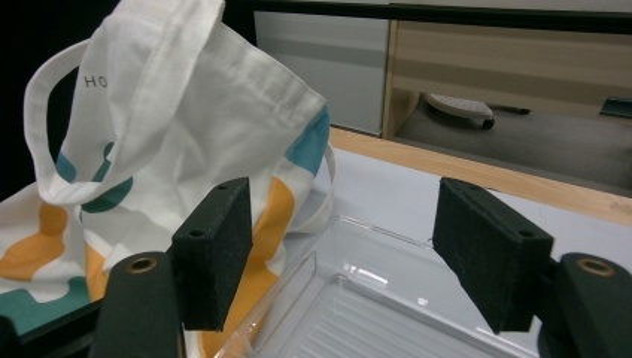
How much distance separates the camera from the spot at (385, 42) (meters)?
I'd estimate 1.396 meters.
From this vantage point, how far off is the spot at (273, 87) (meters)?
Estimated at 0.252 meters.
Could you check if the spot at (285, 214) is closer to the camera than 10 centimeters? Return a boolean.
False
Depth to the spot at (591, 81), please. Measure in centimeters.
About 112.7 centimeters from the camera.
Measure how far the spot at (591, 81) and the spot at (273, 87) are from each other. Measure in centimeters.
Roughly 135.5 centimeters in a straight line.
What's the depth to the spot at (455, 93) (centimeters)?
About 138.3 centimeters from the camera.
